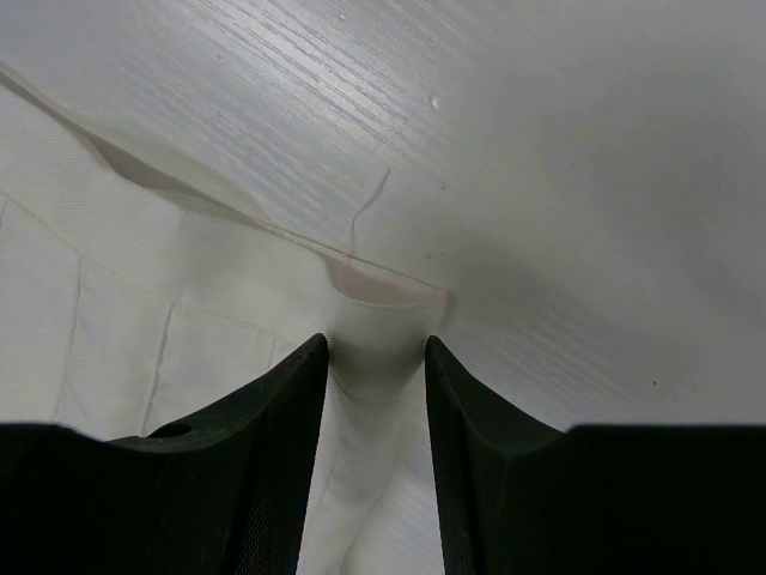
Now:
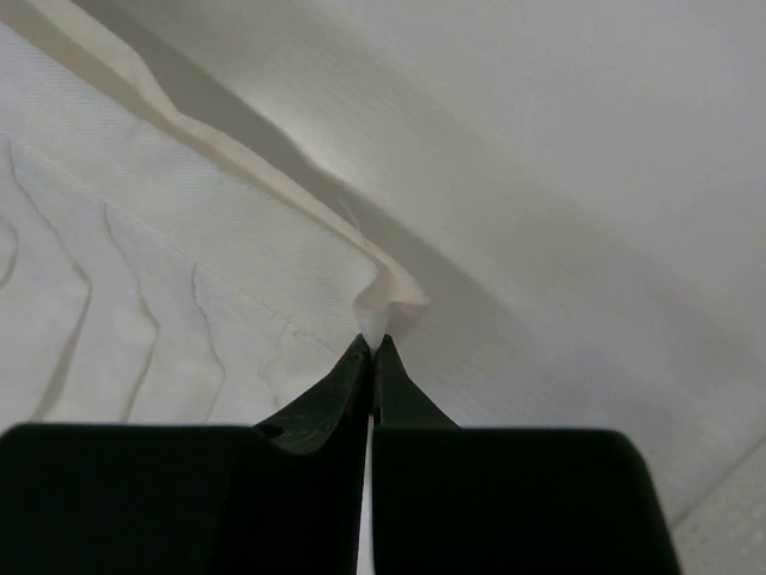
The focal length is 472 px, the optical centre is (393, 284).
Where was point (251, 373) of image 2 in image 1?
hidden
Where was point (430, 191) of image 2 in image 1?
[395, 203]
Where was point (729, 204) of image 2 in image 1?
out of view
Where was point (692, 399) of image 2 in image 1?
out of view
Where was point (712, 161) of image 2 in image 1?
out of view
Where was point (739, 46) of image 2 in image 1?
out of view
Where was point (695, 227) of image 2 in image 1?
out of view
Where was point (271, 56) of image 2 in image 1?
out of view
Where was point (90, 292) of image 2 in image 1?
out of view
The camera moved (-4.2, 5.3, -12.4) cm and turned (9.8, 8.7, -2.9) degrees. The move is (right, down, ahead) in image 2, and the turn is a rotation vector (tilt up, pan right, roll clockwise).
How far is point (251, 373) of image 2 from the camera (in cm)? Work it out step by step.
Same point in image 1: hidden, so can't triangulate
Estimated depth ~ 27.6 cm
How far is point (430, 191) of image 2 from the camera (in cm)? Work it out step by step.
Same point in image 1: (395, 203)
Lens distortion: small
Without the rotation = (395, 203) rotated by (-9.8, -8.7, 2.9) degrees = (325, 283)
Shift in x = 325 - 430 = -105 px
Pixels from centre = 325 - 393 = -68 px
Depth = (focal length * move right - pixels from centre * move ahead) / shift = (472 * (-4.2) - (-68) * (-12.4)) / (-105) = (-1982.4 - 843.2) / (-105) = -2825.6 / (-105) = 26.9 cm
